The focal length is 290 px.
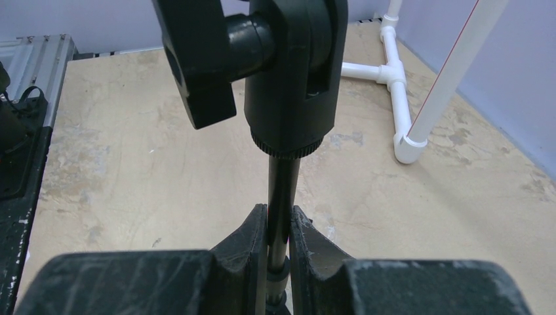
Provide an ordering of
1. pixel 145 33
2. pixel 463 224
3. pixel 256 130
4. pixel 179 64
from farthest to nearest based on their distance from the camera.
pixel 145 33 → pixel 463 224 → pixel 256 130 → pixel 179 64

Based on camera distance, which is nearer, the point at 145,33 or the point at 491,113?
the point at 491,113

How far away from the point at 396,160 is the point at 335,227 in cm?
15.4

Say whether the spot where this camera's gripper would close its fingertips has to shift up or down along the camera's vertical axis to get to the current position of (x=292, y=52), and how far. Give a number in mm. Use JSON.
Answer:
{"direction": "up", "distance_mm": 52}

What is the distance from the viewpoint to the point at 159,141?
0.434m

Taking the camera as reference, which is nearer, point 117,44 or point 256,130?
point 256,130

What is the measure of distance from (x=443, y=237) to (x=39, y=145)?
0.578 m

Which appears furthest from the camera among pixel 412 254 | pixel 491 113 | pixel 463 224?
pixel 491 113

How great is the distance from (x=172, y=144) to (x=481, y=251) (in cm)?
44.5

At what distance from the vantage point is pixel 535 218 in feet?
1.248

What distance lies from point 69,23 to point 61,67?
4.63 inches

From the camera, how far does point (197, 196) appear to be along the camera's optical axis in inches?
14.85

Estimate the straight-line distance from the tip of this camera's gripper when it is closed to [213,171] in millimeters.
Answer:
274

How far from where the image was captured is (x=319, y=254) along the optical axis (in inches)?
3.19

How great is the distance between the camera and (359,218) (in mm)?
368

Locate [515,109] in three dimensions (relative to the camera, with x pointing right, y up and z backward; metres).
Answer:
(0.402, 0.089, -0.488)

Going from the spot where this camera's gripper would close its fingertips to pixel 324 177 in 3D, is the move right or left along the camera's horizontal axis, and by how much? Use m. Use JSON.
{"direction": "right", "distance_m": 0.060}

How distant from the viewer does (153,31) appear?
0.626m

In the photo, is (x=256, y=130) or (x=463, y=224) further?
(x=463, y=224)

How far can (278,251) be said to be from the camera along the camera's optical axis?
12.1cm

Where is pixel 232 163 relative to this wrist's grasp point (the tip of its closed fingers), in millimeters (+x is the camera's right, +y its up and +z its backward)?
(-72, 23, -265)

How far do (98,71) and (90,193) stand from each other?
28.7 centimetres

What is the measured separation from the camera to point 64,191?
37.3 cm

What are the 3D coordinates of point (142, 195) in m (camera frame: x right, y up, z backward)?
(-0.186, -0.045, -0.374)

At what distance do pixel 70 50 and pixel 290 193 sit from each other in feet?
2.281

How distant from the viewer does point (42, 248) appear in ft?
1.065

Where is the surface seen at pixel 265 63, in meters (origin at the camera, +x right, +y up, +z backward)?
(-0.004, 0.024, -0.069)
